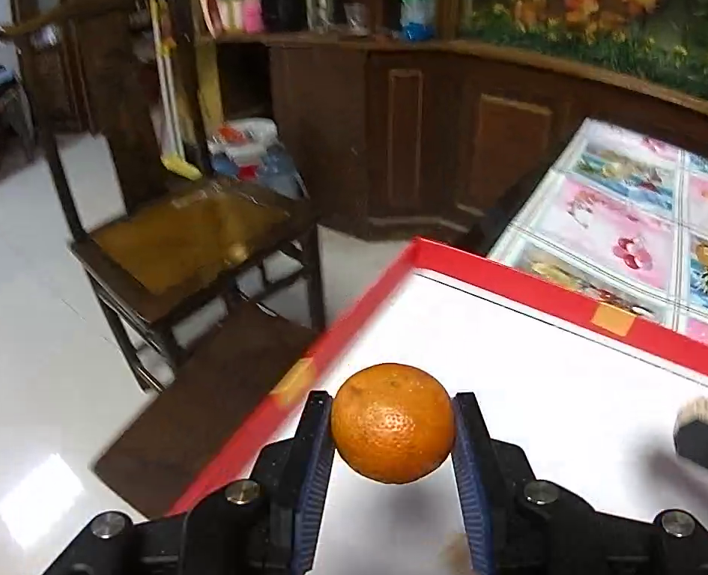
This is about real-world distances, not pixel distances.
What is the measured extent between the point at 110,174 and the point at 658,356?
280.2 centimetres

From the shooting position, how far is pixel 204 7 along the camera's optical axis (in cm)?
153.2

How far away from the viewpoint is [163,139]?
187.8cm

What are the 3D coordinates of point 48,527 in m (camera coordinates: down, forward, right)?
(0.587, 0.843, -0.771)

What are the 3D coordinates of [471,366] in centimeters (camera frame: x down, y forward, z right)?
(4.3, 24.3, 6.4)

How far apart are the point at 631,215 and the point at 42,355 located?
5.379ft

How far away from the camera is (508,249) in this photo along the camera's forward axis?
0.331 m

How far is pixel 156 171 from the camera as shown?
94.3 cm

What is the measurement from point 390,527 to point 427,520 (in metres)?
0.016

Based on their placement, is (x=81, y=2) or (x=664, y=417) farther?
(x=81, y=2)

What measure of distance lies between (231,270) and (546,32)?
108.9 centimetres

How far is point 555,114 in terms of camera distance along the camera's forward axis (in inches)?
46.12

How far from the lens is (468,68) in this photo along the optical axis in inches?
49.34

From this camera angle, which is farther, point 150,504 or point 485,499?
point 150,504

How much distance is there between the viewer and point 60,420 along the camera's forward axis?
1098 mm

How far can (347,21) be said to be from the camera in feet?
4.879

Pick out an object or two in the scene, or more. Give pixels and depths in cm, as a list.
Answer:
- wooden chair (188, 258): 81.0 cm
- orange mandarin (394, 423): 10.0 cm

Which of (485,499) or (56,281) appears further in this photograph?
(56,281)
